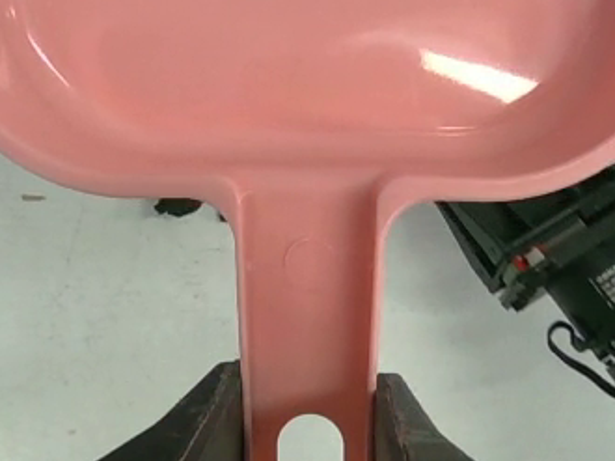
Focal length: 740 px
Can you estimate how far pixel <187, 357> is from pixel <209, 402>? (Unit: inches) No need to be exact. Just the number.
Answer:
13
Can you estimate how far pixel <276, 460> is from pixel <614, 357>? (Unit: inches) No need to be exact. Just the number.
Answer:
13
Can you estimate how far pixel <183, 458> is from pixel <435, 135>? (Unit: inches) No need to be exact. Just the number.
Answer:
3
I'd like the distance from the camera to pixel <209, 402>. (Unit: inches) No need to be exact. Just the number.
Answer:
5
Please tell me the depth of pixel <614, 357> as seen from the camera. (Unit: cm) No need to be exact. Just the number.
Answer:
40
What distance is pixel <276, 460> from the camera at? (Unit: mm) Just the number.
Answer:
135
